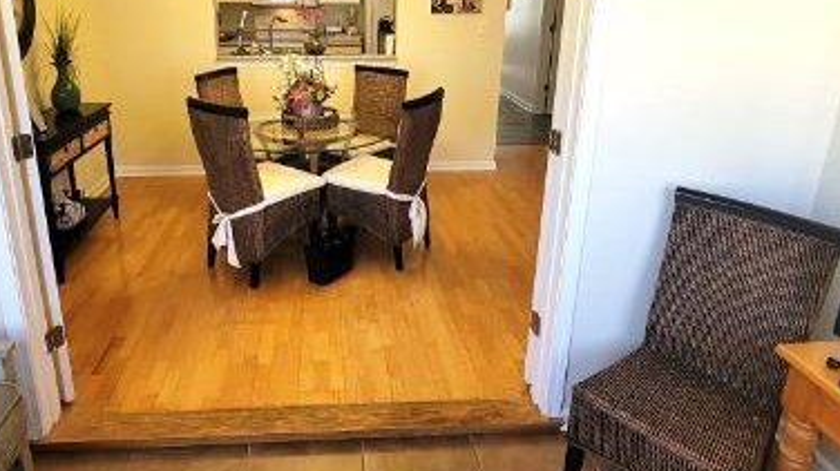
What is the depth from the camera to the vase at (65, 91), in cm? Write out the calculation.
Edges: (66, 64), (65, 113)
Actual size across the view ≈ 29.2 cm
Size in pixels = sqrt((66 - 65)^2 + (113 - 64)^2) = 49 px
Focal length ≈ 580 px
Distance from the camera = focal length * actual size / size in pixels = 580 * 29.2 / 49 = 345.6 cm
